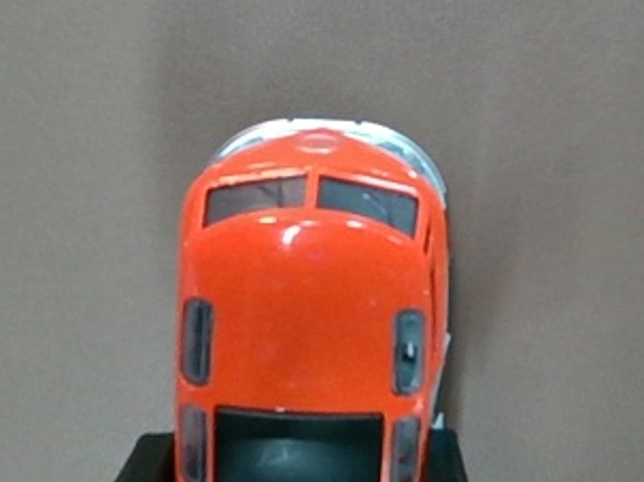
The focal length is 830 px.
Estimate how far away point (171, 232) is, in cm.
18.6
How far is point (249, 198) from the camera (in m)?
0.137
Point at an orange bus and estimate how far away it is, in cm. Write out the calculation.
Pixel: (313, 228)
Edges: (177, 391), (436, 391)
Apparent size = 436 − 177 = 259 px
Real size ≈ 4.3 cm
Depth = focal length × real size ÷ apparent size = 830 × 4.3 ÷ 259 = 13.8 cm
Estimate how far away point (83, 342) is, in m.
0.190
